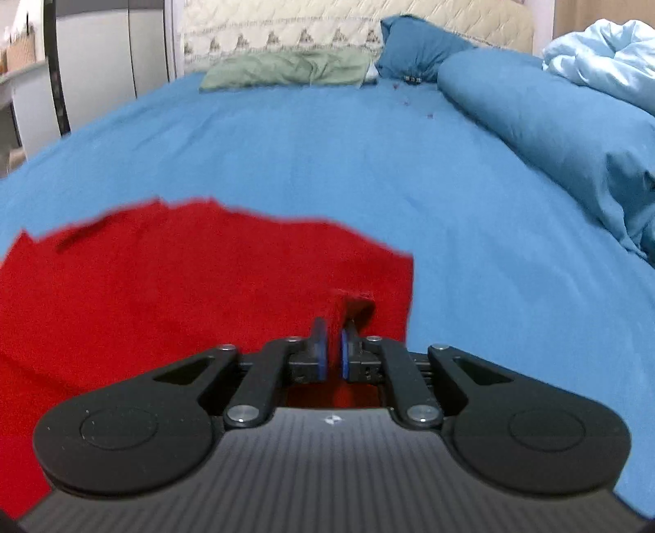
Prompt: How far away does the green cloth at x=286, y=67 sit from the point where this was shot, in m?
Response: 0.928 m

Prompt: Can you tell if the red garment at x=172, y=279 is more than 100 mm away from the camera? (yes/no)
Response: yes

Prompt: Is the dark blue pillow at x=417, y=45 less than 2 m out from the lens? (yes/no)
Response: yes

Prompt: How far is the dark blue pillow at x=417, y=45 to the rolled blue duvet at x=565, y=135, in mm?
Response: 1062 mm

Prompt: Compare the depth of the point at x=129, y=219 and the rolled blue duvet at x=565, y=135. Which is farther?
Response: the rolled blue duvet at x=565, y=135

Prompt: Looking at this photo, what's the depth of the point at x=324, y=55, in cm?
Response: 94.6 cm

